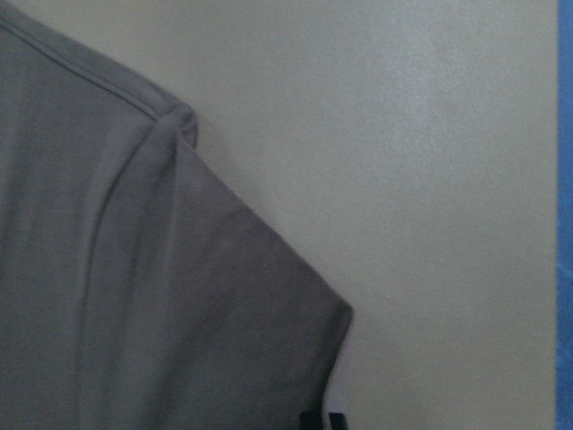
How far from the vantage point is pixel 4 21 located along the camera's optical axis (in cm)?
22.2

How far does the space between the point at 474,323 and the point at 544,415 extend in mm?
45

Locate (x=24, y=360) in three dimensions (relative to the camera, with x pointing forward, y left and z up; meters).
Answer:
(0.190, 0.121, -0.068)

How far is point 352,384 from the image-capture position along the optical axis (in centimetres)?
17.9

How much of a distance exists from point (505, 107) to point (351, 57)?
7.6 cm

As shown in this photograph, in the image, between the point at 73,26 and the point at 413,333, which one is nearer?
the point at 413,333

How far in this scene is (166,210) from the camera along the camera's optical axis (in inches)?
7.83

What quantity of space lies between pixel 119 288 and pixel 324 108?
0.424 feet

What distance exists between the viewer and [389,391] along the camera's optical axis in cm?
17.7

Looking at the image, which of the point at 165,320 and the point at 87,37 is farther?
the point at 87,37

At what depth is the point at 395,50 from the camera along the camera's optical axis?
20.1cm

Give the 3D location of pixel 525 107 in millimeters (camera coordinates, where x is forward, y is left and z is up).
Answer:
(191, -110, 49)

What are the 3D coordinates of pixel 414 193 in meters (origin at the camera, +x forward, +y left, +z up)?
(0.190, -0.058, 0.009)

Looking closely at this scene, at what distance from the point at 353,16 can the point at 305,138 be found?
0.067 metres

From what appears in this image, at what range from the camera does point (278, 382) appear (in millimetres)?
180

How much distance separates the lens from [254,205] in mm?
196

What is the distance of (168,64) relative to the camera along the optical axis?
0.692 feet

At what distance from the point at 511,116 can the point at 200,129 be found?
14.7 cm

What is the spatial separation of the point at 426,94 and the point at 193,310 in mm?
149

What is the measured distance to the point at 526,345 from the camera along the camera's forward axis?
175 millimetres

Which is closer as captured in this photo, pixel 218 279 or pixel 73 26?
pixel 218 279
